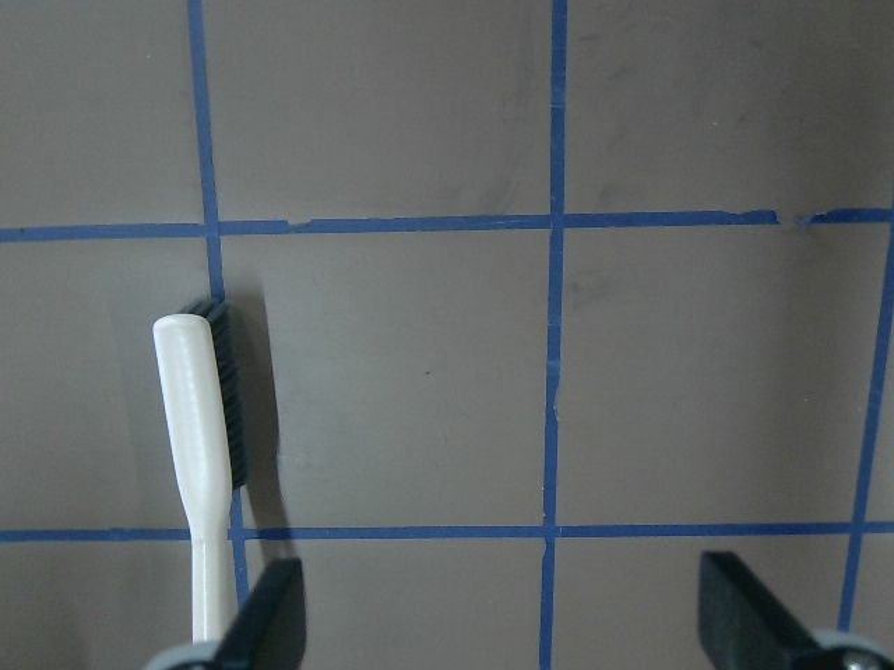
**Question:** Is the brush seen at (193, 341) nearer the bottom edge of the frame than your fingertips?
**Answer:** no

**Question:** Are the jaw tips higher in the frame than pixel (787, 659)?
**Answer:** yes

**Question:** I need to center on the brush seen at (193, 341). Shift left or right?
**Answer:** left

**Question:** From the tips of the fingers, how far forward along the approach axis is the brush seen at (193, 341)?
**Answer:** about 26.4 cm

